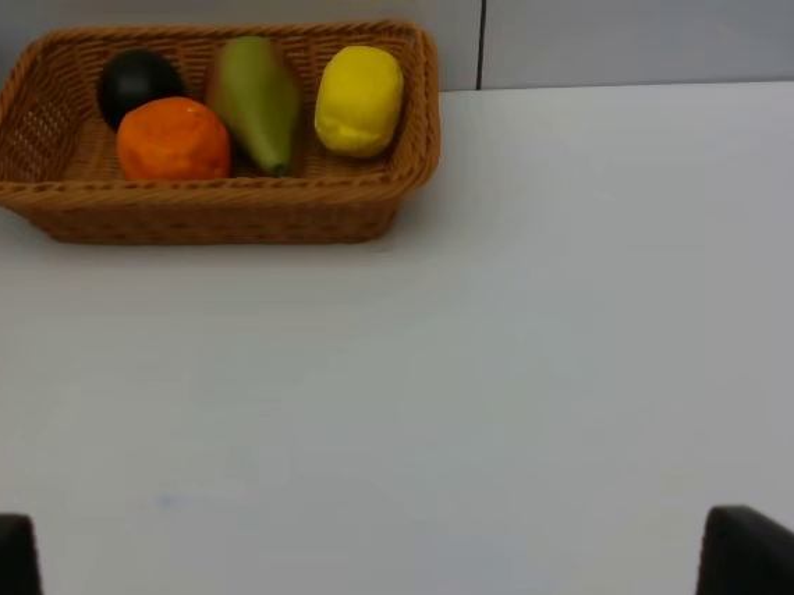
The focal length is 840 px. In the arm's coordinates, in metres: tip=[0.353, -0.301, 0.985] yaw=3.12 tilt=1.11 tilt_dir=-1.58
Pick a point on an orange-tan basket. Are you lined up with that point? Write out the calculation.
Orange-tan basket: pixel (224, 215)
Spot straight below the gripper: below the image
Gap right in the image ≈ -0.083 m
Gap up in the image ≈ 0.343 m
Image right, in the arm's axes = (cos(yaw), sin(yaw)) = (cos(3.12), sin(3.12)) = (-1.000, 0.022)
Image up, in the arm's axes = (-sin(yaw), cos(yaw)) = (-0.022, -1.000)
Move = gap right × image right + gap up × image up = -0.083 × (-1.000, 0.022) + 0.343 × (-0.022, -1.000) = (0.075, -0.345) m
New position = tip + move = (0.353, -0.301) + (0.075, -0.345) = (0.428, -0.646) m
Length of the move = √(0.075² + (-0.345)²) = 0.353 m
Lined up (within 0.02 m)? 0.353 ≥ 0.02, so no
